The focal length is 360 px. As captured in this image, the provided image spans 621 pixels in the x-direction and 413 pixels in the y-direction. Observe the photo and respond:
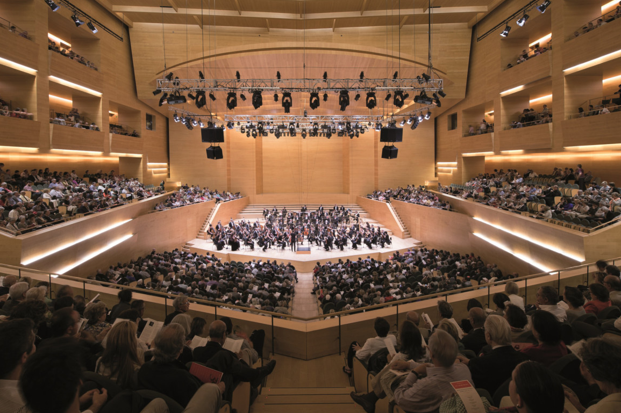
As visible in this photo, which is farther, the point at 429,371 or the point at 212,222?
the point at 212,222

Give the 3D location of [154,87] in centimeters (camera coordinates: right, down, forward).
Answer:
(-855, -653, 1898)

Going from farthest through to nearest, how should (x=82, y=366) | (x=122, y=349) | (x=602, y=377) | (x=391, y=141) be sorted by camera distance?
1. (x=391, y=141)
2. (x=122, y=349)
3. (x=602, y=377)
4. (x=82, y=366)

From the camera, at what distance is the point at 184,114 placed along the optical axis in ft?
56.7

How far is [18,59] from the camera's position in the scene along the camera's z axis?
1160 centimetres

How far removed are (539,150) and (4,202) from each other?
18.7 m

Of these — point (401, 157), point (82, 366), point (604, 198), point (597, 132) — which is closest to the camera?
point (82, 366)

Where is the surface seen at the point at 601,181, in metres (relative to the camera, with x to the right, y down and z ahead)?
(10.32, -0.92, 12.92)

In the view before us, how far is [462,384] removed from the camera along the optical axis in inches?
76.6

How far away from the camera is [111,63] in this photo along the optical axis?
17295 mm

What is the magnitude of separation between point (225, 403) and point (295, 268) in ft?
41.4

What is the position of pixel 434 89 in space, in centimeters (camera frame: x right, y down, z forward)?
(434, -413, 1251)

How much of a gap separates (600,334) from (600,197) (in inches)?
350

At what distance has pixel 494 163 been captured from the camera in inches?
793

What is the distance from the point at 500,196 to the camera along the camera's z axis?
14189 millimetres

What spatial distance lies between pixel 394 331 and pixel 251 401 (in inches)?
96.8

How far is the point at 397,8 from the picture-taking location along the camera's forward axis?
16.0 m

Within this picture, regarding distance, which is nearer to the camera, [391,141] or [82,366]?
[82,366]

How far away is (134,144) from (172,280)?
1318cm

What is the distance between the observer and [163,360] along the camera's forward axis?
224cm

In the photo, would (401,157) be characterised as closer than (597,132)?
No

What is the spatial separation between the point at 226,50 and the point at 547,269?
526 inches

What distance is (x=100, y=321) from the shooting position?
3645 millimetres
